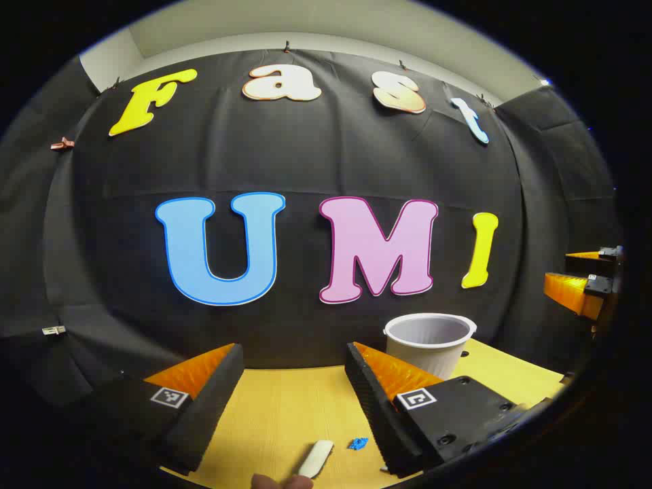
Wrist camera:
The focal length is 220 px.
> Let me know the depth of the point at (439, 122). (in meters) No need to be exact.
~0.58m
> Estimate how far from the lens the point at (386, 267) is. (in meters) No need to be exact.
~0.58m
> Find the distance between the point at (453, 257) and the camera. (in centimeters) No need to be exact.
~62cm
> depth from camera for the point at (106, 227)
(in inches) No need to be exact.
~15in
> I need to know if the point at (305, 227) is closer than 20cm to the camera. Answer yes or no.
No
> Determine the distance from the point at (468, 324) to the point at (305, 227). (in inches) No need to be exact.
~20in
